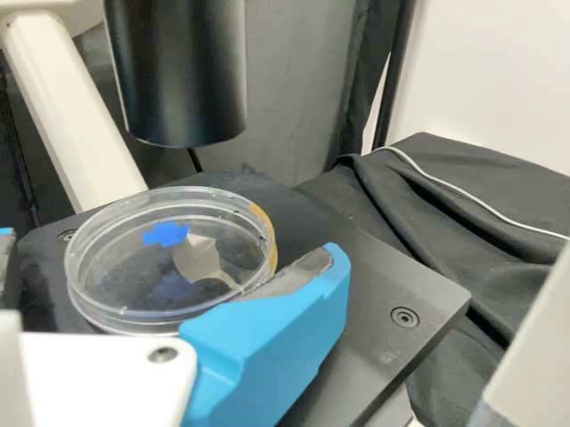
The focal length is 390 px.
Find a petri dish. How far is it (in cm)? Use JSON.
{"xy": [165, 253], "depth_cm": 18.9}
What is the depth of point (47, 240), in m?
0.215
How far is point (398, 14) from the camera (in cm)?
86.6
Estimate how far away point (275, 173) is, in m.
0.960
